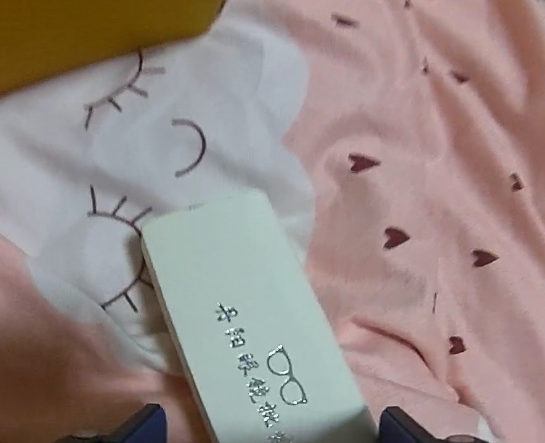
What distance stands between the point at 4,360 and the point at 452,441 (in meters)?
0.166

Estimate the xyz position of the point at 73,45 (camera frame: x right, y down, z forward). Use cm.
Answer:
(-8.0, -7.5, 16.8)

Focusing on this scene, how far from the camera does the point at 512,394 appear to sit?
0.219m

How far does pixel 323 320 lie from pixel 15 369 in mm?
125

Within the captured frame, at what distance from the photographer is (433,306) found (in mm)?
209

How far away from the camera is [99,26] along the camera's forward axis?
162 mm

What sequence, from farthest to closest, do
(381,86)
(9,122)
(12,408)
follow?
(381,86) → (9,122) → (12,408)

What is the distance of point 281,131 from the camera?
19.8cm

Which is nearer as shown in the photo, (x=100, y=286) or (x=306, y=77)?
(x=100, y=286)

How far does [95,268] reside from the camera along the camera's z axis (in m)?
0.184

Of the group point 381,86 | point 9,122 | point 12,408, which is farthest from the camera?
point 381,86

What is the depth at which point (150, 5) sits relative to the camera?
6.38 inches

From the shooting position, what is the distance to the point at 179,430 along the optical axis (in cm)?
15.8

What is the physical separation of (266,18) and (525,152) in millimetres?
169

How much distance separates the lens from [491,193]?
24.4cm

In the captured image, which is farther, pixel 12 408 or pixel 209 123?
pixel 209 123

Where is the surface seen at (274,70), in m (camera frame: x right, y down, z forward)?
(0.001, -0.069, 0.201)

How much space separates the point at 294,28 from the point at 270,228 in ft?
0.321

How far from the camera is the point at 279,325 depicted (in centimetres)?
16.4

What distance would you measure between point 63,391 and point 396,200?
16.8 centimetres

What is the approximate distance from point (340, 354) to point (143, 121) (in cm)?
12.5

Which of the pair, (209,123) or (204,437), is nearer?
(204,437)

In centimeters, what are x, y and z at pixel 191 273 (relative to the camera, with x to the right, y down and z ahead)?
(-3.0, 1.9, 16.7)
